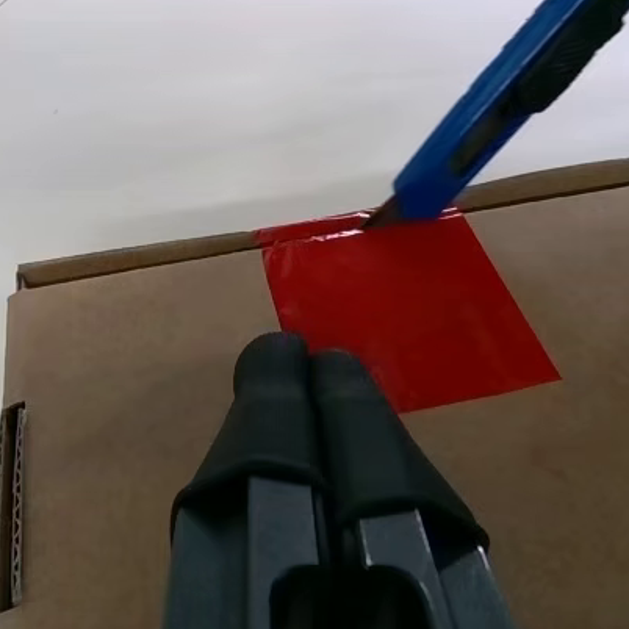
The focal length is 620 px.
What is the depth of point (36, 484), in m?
0.105
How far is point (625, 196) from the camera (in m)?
0.149
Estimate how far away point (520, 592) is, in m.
0.090
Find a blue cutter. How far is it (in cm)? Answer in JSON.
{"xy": [584, 10], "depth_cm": 12.1}
